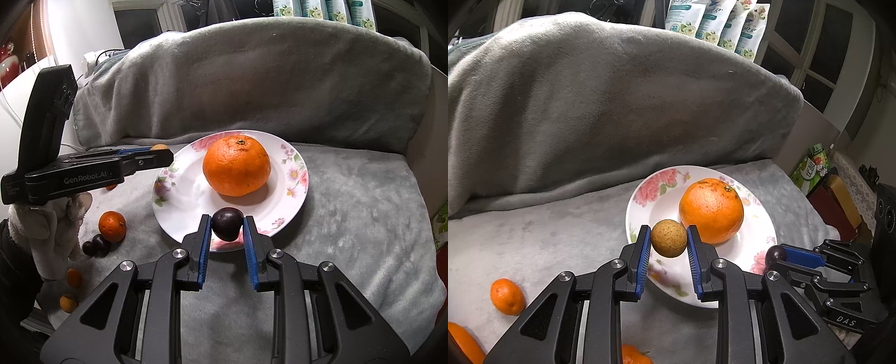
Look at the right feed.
What's the camera's distance to the large orange @ 711,210? Give it in inches. 6.3
What's the camera's distance to the blanket-covered backrest @ 587,104? Give it in inches. 5.3
What's the camera's distance to the white floral plate @ 757,240? Give it in inches. 7.4
